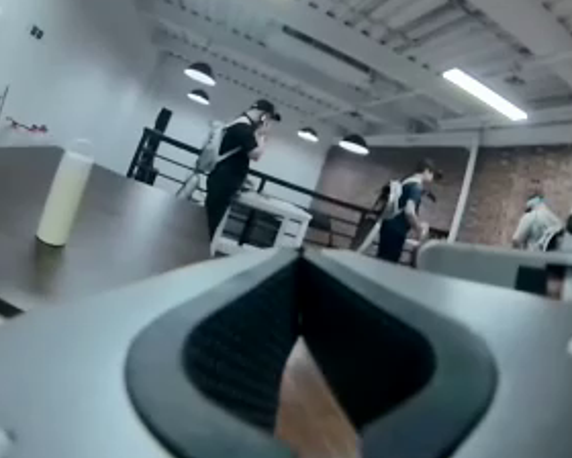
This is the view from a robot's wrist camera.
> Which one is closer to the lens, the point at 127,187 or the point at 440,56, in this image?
the point at 127,187
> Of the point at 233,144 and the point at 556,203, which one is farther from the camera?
the point at 556,203
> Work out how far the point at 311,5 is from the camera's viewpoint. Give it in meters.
2.77m
